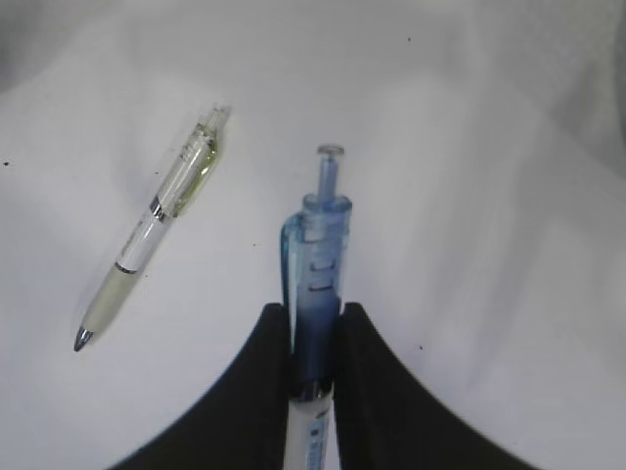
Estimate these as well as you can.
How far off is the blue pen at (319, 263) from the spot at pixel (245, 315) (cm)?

Around 16.6cm, point to point.

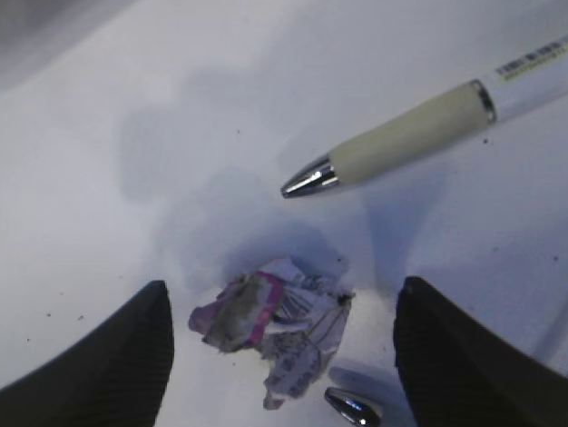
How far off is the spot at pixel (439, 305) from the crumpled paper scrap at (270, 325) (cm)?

Around 4.1cm, point to point.

